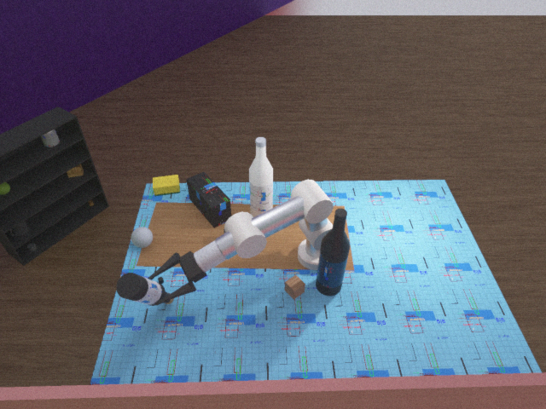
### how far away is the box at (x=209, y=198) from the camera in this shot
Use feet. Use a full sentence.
The z-distance from the camera to the box at (x=209, y=198) is 4.4 feet.

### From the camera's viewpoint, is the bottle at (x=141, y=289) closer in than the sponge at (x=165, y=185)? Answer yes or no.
Yes

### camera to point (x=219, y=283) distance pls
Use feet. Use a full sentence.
Measured from the camera, point (x=219, y=283) is 4.1 feet away.

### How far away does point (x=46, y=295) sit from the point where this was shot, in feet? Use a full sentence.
In camera coordinates, point (x=46, y=295) has a depth of 7.5 feet.

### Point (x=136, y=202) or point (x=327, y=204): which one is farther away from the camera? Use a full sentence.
Of point (x=136, y=202) and point (x=327, y=204), the camera is farther from point (x=136, y=202).

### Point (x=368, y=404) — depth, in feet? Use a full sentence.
The z-distance from the camera to point (x=368, y=404) is 2.3 feet.

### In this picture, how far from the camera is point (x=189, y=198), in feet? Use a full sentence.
Point (x=189, y=198) is at a depth of 4.9 feet.

